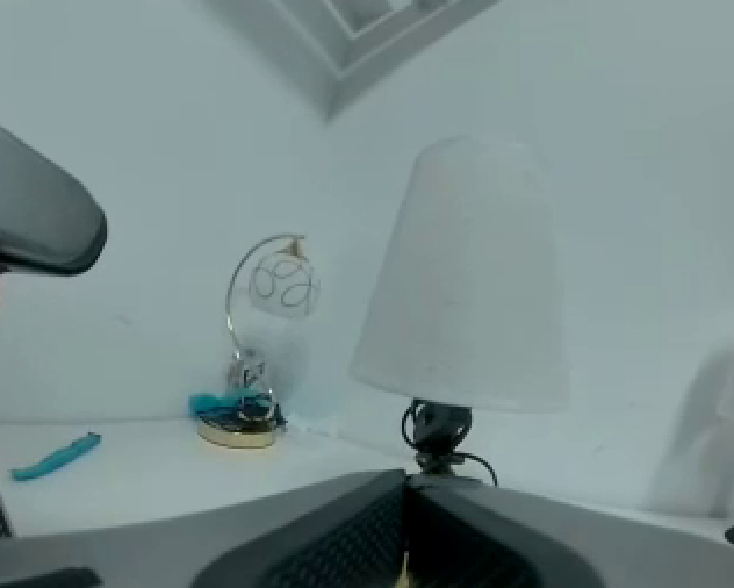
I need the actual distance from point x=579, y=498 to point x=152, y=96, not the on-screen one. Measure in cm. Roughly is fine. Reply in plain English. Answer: I get 108 cm.
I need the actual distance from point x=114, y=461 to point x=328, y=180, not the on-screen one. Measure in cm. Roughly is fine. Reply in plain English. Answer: I get 79 cm.
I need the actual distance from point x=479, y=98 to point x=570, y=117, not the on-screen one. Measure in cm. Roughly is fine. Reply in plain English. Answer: I get 22 cm.
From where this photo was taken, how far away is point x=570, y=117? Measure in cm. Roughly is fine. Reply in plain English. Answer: Its depth is about 66 cm.
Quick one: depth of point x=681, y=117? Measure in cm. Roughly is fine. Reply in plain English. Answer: Depth: 54 cm.
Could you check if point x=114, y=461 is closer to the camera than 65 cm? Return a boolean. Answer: True
